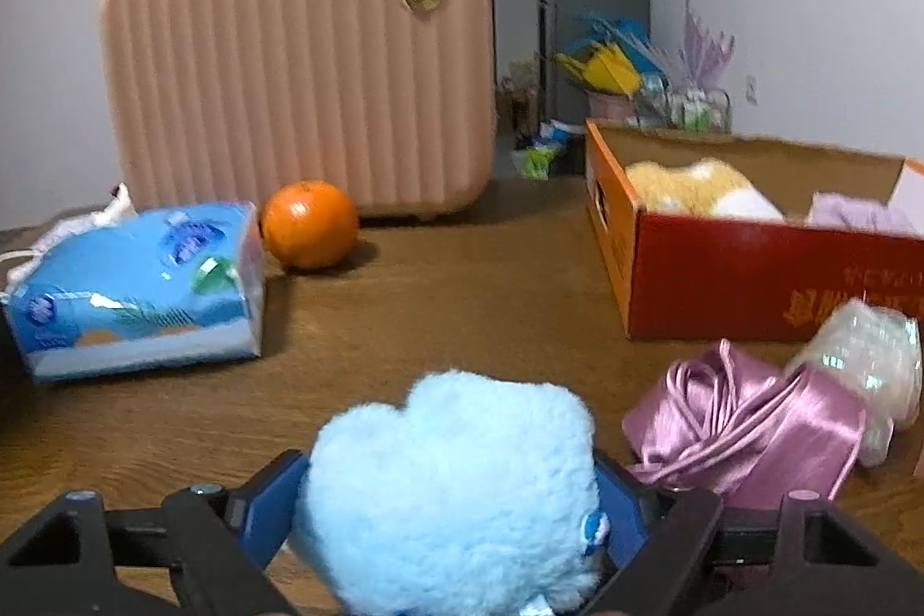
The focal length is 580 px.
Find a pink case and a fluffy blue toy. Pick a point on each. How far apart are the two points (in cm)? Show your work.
Pink case: pixel (277, 53), depth ≈ 36.9 cm
Fluffy blue toy: pixel (454, 504), depth ≈ 12.2 cm
Difference in the image plane ≈ 25.8 cm
Depth difference = 36.9 − 12.2 = 24.7 cm
Distance = √(difference in the image plane² + depth difference²) = √(25.8² + 24.7²) = 35.7 cm
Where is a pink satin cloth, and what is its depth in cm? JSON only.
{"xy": [741, 430], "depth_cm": 15.2}
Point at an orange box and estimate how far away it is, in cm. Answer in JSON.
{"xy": [686, 277], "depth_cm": 26.5}
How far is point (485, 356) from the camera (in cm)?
28.5
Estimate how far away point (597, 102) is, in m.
2.554
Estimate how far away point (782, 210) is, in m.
0.455
